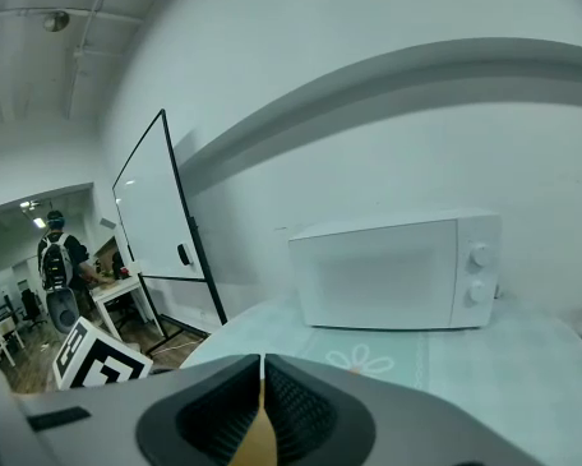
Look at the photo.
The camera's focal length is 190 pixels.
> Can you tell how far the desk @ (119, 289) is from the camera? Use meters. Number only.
1.482
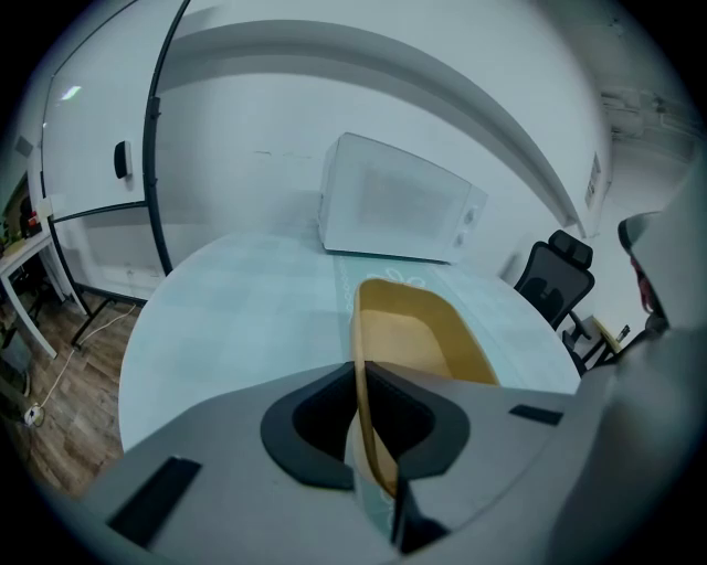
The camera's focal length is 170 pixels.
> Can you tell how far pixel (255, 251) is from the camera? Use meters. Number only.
0.333
